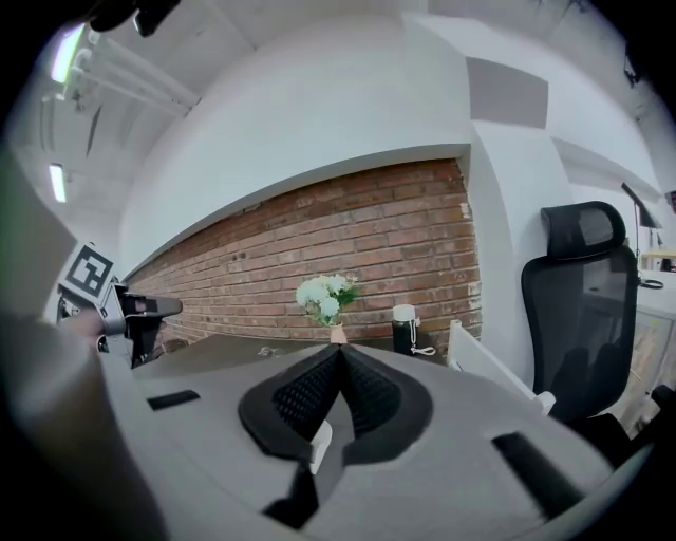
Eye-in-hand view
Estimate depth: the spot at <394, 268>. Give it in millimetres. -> Estimated at 585 millimetres.
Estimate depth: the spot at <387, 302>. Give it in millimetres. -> Estimated at 596 millimetres.
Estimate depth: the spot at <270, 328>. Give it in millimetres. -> Estimated at 736 millimetres.
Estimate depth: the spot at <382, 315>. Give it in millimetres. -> Estimated at 601 millimetres.
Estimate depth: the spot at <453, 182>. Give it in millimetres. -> Estimated at 508 millimetres.
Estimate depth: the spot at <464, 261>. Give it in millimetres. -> Estimated at 515 millimetres.
